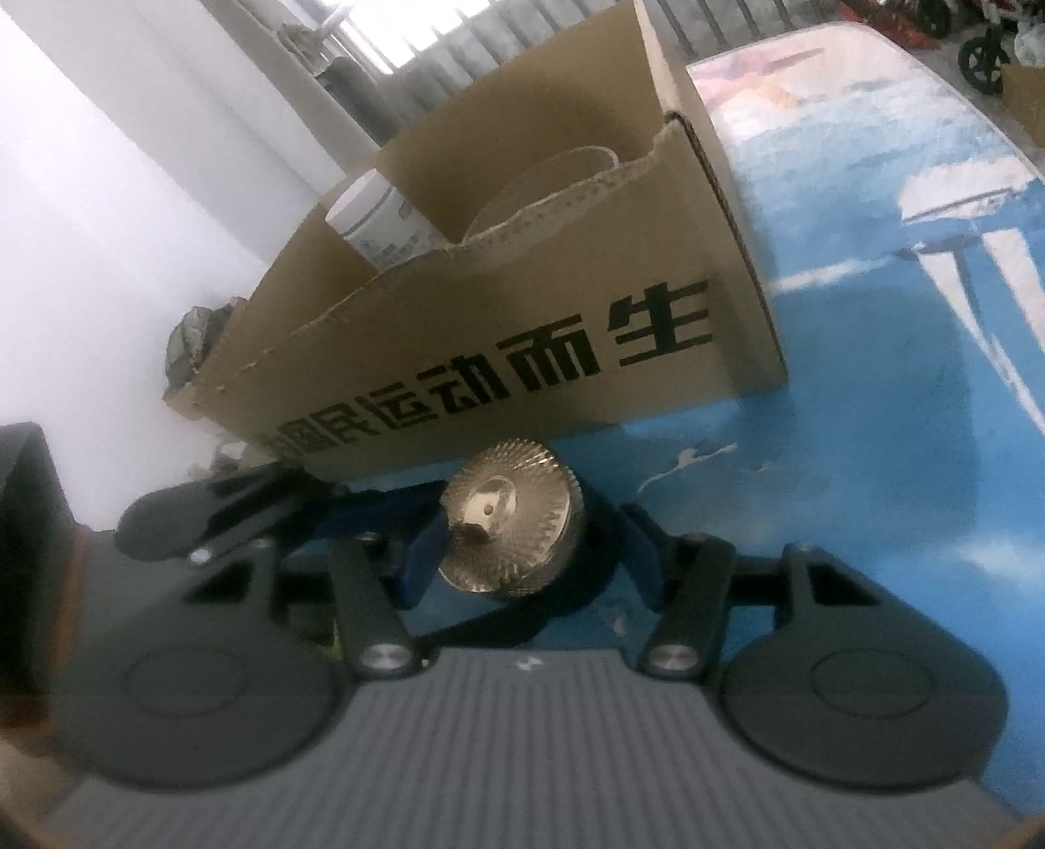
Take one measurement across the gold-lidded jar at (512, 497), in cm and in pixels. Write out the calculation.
Physical size ≈ 4.6 cm
Edge pixels: (512, 598), (513, 439)
Size in the image = √((513 − 512)² + (598 − 439)²) = 159 px
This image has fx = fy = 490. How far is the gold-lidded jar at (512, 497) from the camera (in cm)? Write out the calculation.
Distance from the camera = focal length × physical size / size in the image = 490 × 4.6 / 159 = 14.2 cm
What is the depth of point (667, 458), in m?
0.189
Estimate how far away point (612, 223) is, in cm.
12.1
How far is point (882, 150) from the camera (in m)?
0.200
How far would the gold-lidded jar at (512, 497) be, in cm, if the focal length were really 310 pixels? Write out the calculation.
Distance from the camera = focal length × physical size / size in the image = 310 × 4.6 / 159 = 9.0 cm
